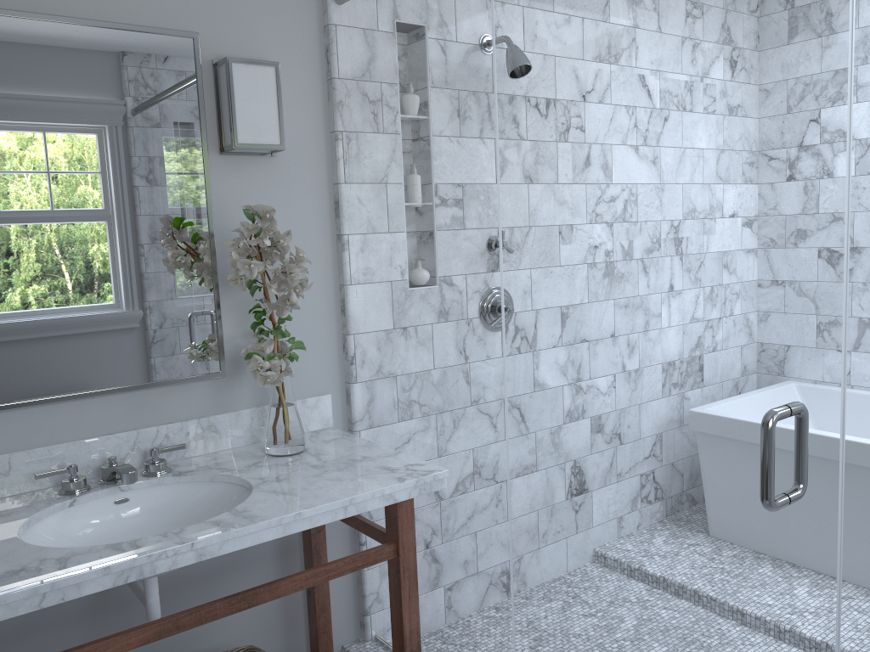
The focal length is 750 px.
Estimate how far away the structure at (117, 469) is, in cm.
199.0
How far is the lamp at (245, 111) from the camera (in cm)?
218.9
